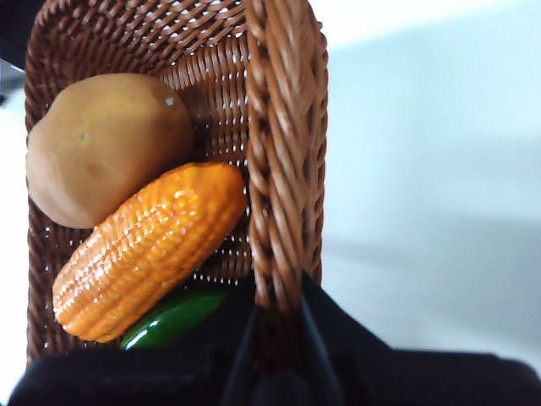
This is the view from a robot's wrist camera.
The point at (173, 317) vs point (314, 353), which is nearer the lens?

point (314, 353)

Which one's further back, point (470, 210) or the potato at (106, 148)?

point (470, 210)

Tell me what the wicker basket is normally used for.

Holding and carrying things

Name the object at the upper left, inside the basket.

It looks like a potato.

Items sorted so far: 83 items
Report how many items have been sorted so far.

83 items have been sorted so far.

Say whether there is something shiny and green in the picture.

Yes, there is a shiny green object in the picture.

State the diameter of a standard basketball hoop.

18 inches (about 46 cm)

